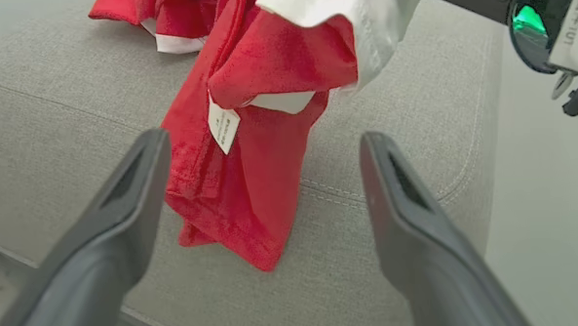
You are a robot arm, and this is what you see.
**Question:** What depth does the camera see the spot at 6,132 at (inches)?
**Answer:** 17 in

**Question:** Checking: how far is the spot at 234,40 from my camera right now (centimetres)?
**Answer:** 27 cm

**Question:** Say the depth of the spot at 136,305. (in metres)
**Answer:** 0.49 m

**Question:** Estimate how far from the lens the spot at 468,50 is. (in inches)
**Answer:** 21 in

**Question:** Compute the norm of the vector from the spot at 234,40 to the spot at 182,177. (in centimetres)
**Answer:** 9 cm

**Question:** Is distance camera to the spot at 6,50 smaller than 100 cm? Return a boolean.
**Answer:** true

